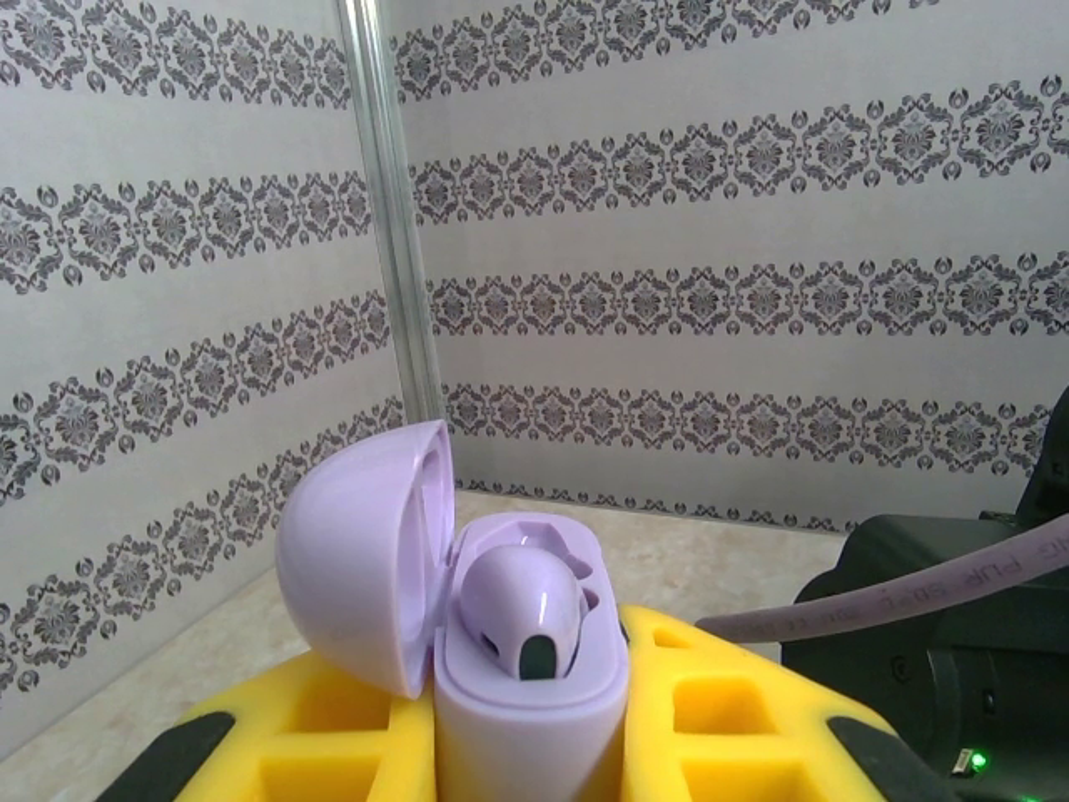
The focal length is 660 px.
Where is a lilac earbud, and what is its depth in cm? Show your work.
Pixel: (521, 593)
Edge pixels: (505, 670), (537, 547)
Size in the image = √((537 − 505)² + (670 − 547)²) = 127 px
Actual size ≈ 1.5 cm
Depth = focal length × actual size / size in the image = 660 × 1.5 / 127 = 7.8 cm
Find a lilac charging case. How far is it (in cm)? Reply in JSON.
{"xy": [369, 558], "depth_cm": 6.9}
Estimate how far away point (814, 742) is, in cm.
6.2
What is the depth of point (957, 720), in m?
0.147
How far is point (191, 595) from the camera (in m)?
0.576
